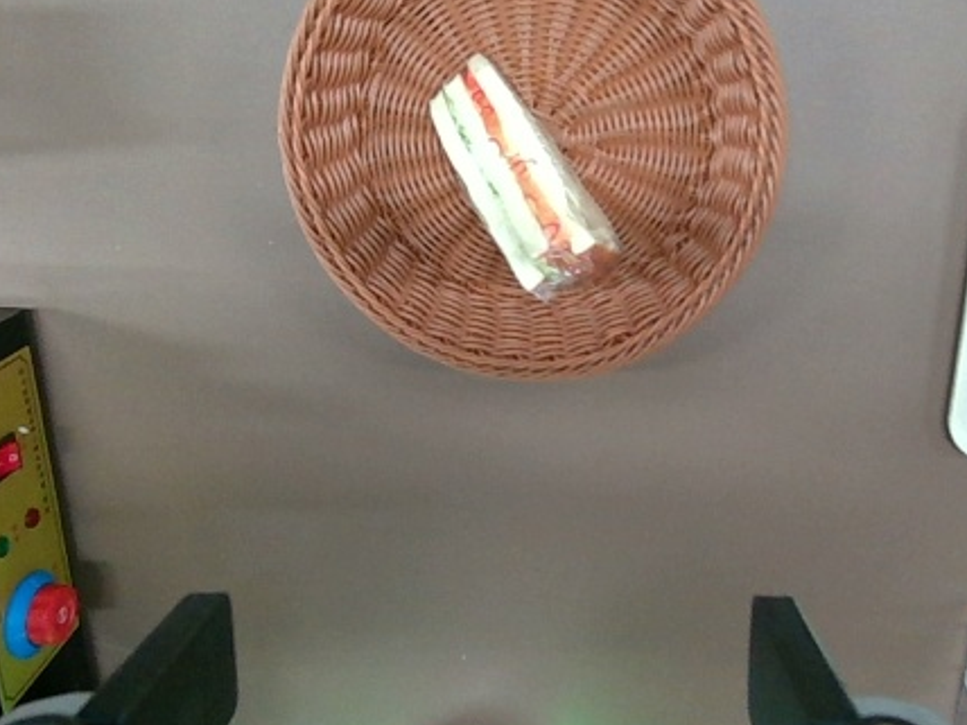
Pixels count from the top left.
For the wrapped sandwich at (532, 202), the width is fifty-five millimetres.
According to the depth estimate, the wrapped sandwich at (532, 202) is four hundred seventy-two millimetres from the camera.
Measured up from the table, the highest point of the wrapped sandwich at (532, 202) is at one hundred twenty-eight millimetres.
